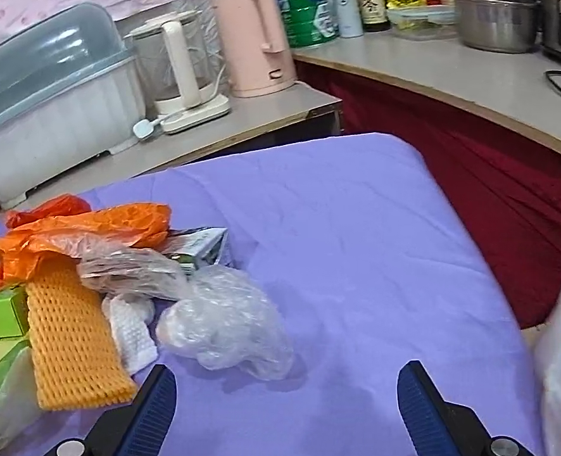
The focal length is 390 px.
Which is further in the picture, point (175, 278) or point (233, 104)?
point (233, 104)

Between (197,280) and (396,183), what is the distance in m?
0.23

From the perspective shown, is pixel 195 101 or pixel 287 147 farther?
pixel 195 101

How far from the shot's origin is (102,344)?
235 mm

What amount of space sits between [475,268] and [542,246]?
12.59 inches

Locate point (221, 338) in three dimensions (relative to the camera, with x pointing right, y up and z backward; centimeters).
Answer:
(-3.2, -6.0, -20.6)

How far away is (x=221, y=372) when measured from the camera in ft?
0.77

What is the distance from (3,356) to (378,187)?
0.34 meters

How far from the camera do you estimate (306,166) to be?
0.43m

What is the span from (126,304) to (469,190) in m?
0.55

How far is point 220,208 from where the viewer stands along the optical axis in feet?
1.29

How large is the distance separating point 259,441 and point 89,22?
0.76 m

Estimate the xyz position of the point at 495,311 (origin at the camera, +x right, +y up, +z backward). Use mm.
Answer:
(144, -53, -231)

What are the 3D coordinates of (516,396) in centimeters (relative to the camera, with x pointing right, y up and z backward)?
(13.6, -9.2, -18.0)

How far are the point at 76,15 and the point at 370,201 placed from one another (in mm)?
670

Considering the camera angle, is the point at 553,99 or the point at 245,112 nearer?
the point at 553,99

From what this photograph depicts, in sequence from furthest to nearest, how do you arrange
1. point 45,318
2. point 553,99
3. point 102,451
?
1. point 553,99
2. point 45,318
3. point 102,451

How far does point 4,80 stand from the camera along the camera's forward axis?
0.57 m

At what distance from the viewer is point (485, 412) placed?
0.18 meters

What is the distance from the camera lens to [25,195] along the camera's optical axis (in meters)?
0.66

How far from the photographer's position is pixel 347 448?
18.0cm

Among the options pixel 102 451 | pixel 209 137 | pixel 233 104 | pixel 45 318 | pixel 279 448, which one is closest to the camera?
pixel 102 451

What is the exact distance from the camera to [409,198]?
0.35 meters
